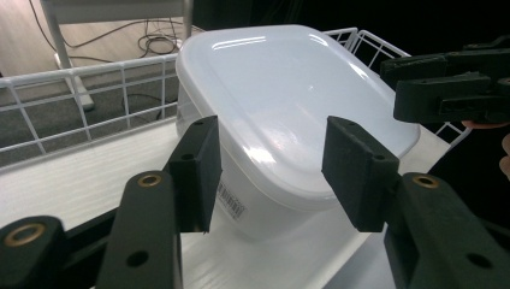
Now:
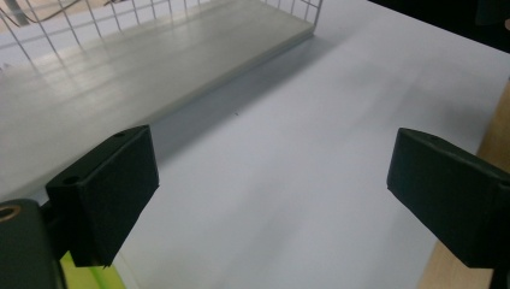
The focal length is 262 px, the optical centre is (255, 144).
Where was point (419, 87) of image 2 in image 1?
out of view
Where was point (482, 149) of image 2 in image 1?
out of view
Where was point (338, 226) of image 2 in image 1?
out of view
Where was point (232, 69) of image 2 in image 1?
out of view
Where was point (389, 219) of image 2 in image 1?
out of view
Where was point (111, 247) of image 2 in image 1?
on the gripper
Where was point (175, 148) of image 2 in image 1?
out of view
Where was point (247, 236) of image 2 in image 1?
out of view
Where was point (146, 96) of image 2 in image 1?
out of view
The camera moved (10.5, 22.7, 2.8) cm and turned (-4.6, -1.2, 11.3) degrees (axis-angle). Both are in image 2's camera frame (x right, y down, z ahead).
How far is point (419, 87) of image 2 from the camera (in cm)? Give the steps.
In image 1: out of view, so can't triangulate
Estimated depth ~ 32.3 cm
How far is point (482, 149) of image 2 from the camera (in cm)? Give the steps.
In image 1: out of view, so can't triangulate
Estimated depth ~ 26.4 cm
